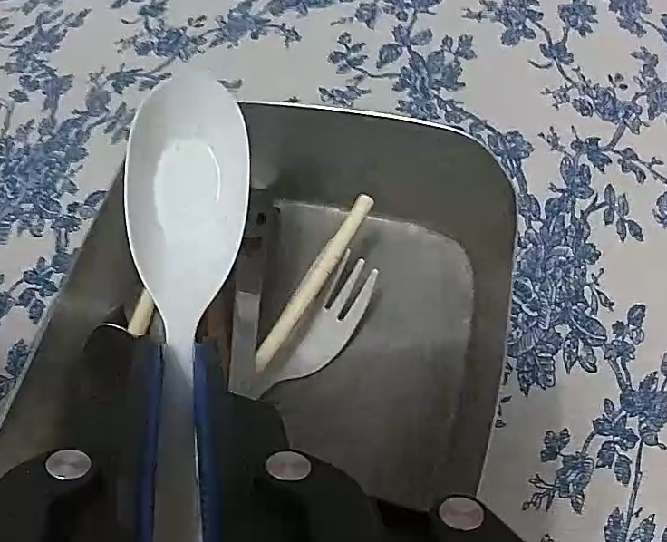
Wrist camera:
Prompt: Distance, the spot at pixel (184, 271) to the grey metal tray at (488, 188), in centimetres?
Response: A string stretched from the spot at pixel (184, 271) to the grey metal tray at (488, 188) would measure 9.6 cm.

Prompt: Checking: how far is the large white spoon at (186, 198) from my camera right now, in centimetres?
Response: Along the camera's viewing axis, the large white spoon at (186, 198) is 13.4 cm out.

Prompt: How far does the grey metal tray at (488, 188) lie from the point of view of this shot, in centimetres?
Response: The grey metal tray at (488, 188) has a depth from the camera of 16.9 cm.

Prompt: What's the depth to the white plastic fork at (329, 329), in centimetres?
Response: The z-distance from the camera to the white plastic fork at (329, 329) is 18.5 cm.

Prompt: For my depth test, please say which of the spot at pixel (66, 121) and the spot at pixel (435, 391) is the farther object.
Response: Between the spot at pixel (66, 121) and the spot at pixel (435, 391), the greater distance from the camera belongs to the spot at pixel (66, 121).

Prompt: The spot at pixel (187, 497) is how far from the camera, in centimetres?
Response: In this image, the depth of the spot at pixel (187, 497) is roughly 10.9 cm.

